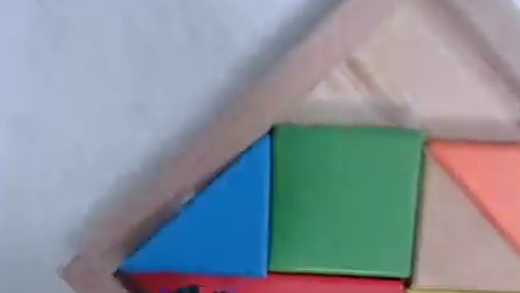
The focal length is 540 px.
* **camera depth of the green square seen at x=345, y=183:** 126 millimeters
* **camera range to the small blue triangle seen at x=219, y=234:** 129 millimeters
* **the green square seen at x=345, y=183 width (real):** 33 millimeters
